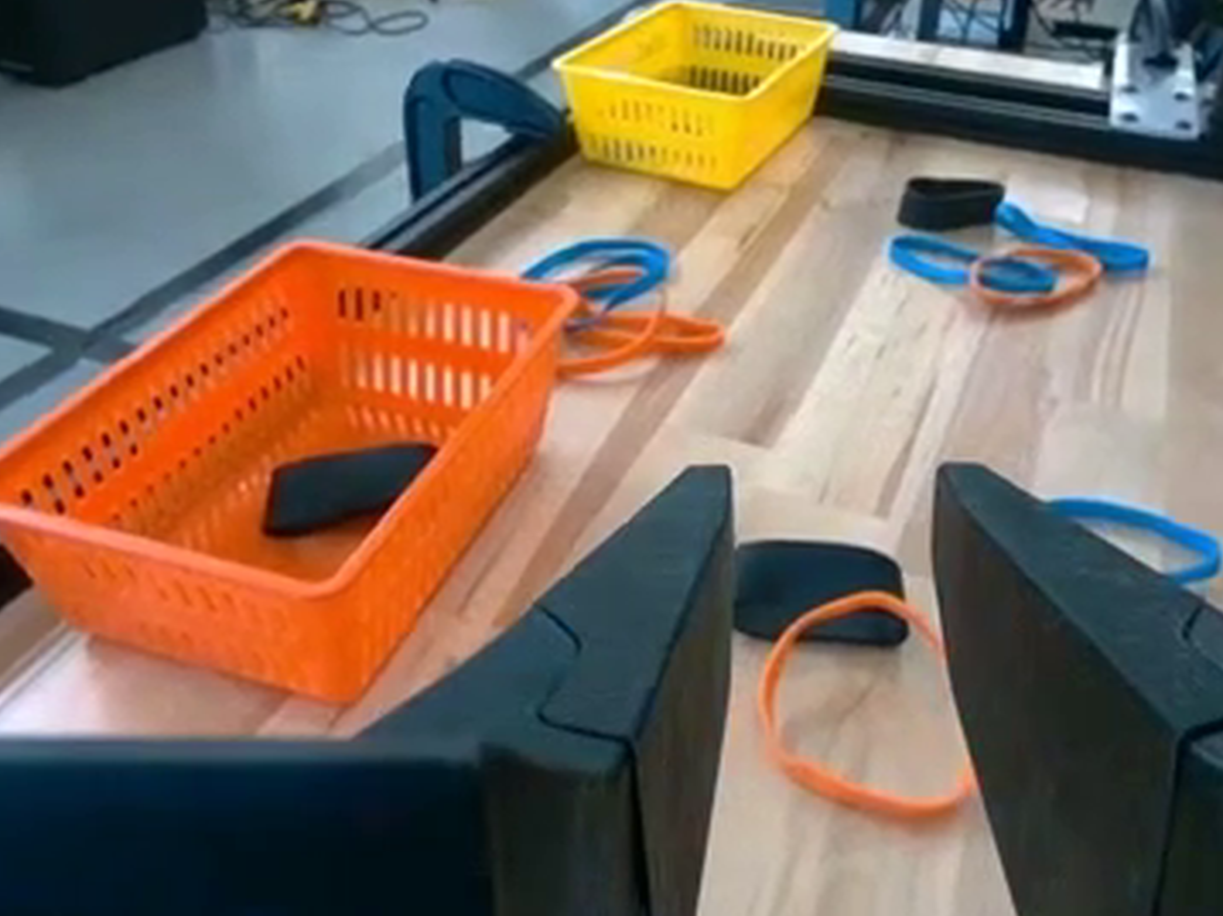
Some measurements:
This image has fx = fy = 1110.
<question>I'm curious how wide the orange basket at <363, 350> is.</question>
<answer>Maybe 15.4 centimeters.</answer>
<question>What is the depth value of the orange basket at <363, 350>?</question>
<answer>Estimated at 40.1 centimeters.</answer>
